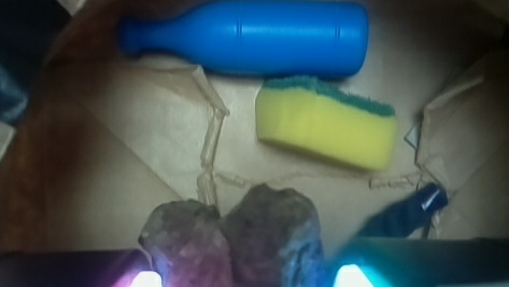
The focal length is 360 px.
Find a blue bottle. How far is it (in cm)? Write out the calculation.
Location: (260, 37)
Edge pixels: (118, 33), (367, 40)
Apparent span = √((367 - 118)² + (40 - 33)²) = 249 px
Actual span ≈ 11.3 cm
Distance = focal length · actual span / apparent span = 360 · 11.3 / 249 = 16.3 cm
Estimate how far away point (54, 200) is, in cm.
18.0
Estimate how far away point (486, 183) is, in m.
0.174
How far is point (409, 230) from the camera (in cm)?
17.1
